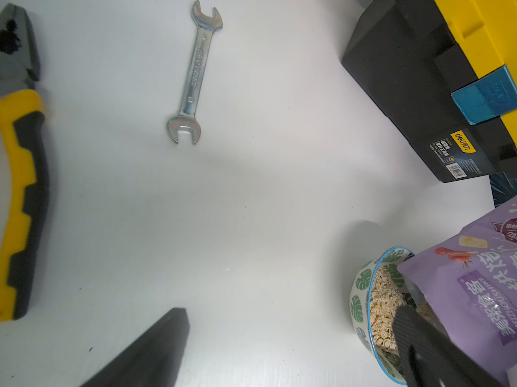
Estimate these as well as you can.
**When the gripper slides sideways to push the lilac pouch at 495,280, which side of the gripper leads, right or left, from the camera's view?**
right

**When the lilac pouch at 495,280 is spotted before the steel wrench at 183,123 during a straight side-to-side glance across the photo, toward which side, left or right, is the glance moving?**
left

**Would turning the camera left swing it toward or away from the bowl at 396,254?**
away from

